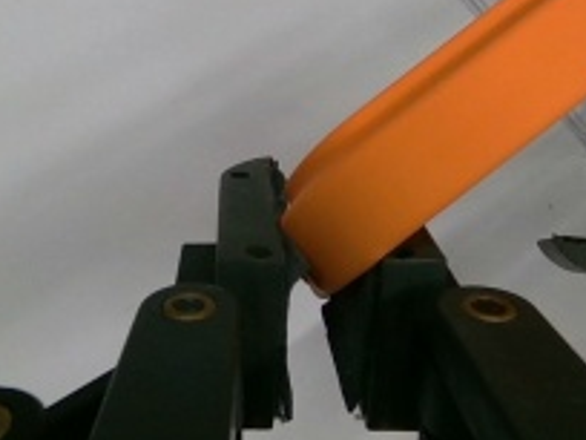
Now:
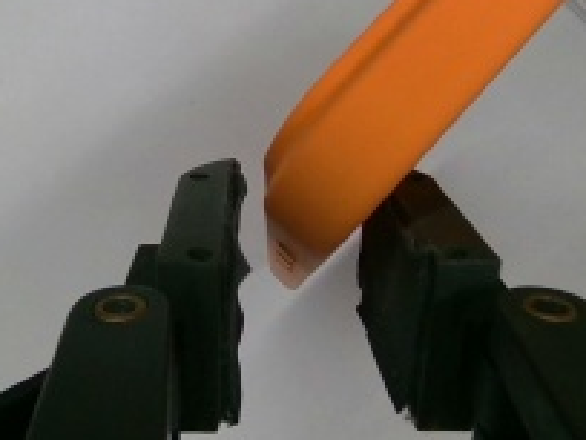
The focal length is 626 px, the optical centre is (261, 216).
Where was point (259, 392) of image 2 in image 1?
hidden
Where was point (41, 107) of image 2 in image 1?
[25, 89]
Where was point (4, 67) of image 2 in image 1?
out of view
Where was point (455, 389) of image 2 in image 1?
on the gripper
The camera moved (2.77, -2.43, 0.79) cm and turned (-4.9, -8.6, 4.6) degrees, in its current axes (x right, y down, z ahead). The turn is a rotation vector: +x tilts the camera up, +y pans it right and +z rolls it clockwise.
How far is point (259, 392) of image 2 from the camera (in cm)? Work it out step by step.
In image 1: hidden, so can't triangulate
Depth ≈ 24.4 cm
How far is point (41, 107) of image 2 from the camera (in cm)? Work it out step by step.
In image 1: (25, 89)
Lens distortion: small
Without the rotation = (25, 89) rotated by (4.9, 8.6, -4.6) degrees = (113, 55)
Disparity in x = 113 - 41 = 72 px
Pixels from centre = 113 - 261 = -148 px
Depth = (focal length * move right - pixels from centre * move ahead) / disparity = (626 * 2.77 - (-148) * 0.79) / 72 = (1734.02 - (-116.92)) / 72 = 1850.94 / 72 = 25.7 cm
